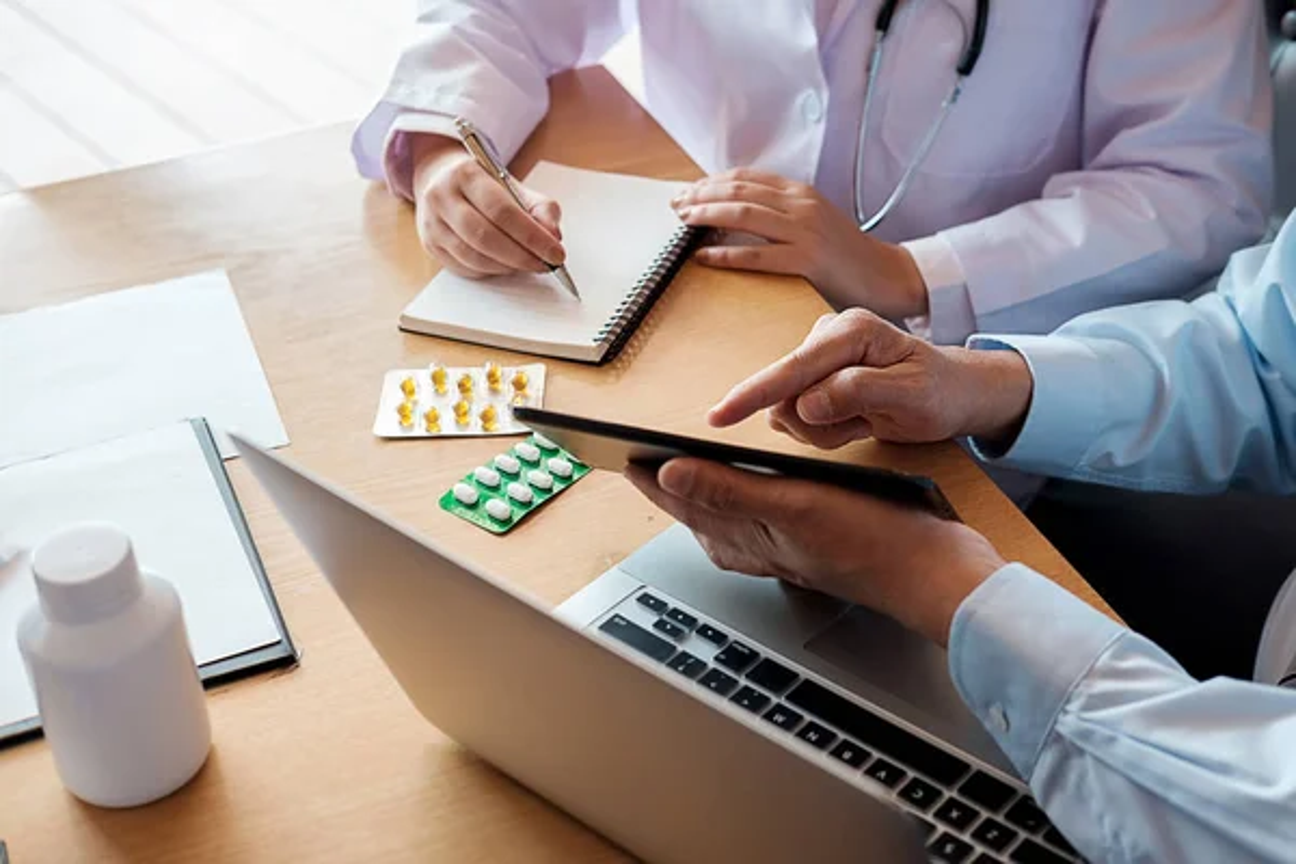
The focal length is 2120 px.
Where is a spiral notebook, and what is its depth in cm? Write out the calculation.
Pixel: (597, 262)
Edge pixels: (405, 329), (675, 217)
Apparent size = sqrt((675 - 405)**2 + (329 - 217)**2) = 292 px
True size ~ 16.3 cm
Distance from the camera = focal length * true size / apparent size = 2120 * 16.3 / 292 = 118.3 cm
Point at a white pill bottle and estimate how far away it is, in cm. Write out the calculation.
Pixel: (113, 670)
Edge pixels: (74, 528), (147, 802)
Apparent size = sqrt((147 - 74)**2 + (802 - 528)**2) = 284 px
True size ~ 11.7 cm
Distance from the camera = focal length * true size / apparent size = 2120 * 11.7 / 284 = 87.3 cm
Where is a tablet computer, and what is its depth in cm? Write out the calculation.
Pixel: (672, 446)
Edge pixels: (513, 411), (957, 515)
Apparent size = sqrt((957 - 513)**2 + (515 - 411)**2) = 456 px
True size ~ 20.5 cm
Distance from the camera = focal length * true size / apparent size = 2120 * 20.5 / 456 = 95.3 cm
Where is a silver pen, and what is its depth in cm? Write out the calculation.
Pixel: (506, 182)
Edge pixels: (459, 117), (579, 297)
Apparent size = sqrt((579 - 459)**2 + (297 - 117)**2) = 216 px
True size ~ 12.6 cm
Distance from the camera = focal length * true size / apparent size = 2120 * 12.6 / 216 = 123.7 cm
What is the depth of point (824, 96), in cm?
130.6
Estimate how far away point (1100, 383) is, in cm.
110.7
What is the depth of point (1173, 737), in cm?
90.8
